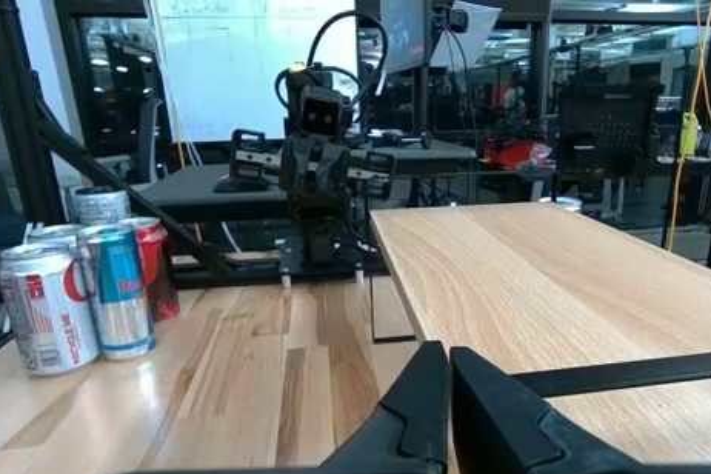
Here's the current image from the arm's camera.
Q: If the photo were rotated 180 degrees, which side would the silver can at (40, 279) end up on, right or left?
A: right
Q: Turned upside down by a half turn, would the image show the blue can at (105, 240) in its right half?
A: yes
